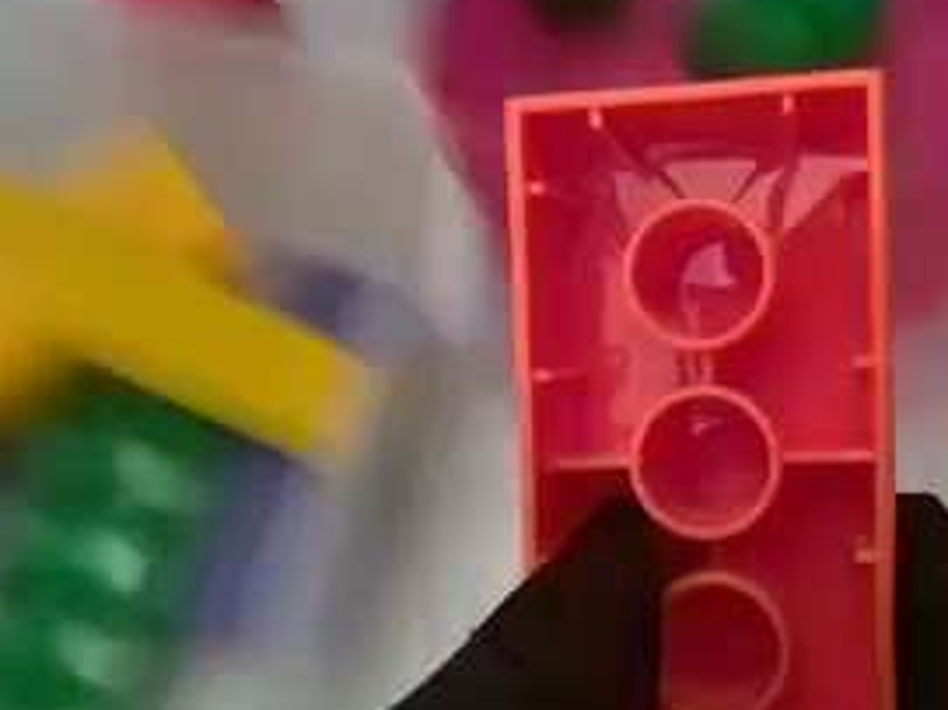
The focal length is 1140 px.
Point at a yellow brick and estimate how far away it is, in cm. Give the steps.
Location: (29, 253)
Edge pixels: (119, 377), (177, 261)
Span in the image = √((177 − 119)² + (377 − 261)²) = 130 px
Actual span ≈ 2.1 cm
Distance = focal length × actual span ÷ span in the image = 1140 × 2.1 ÷ 130 = 18.4 cm
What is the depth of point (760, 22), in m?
0.216
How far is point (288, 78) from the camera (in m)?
0.255
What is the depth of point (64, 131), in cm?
24.7
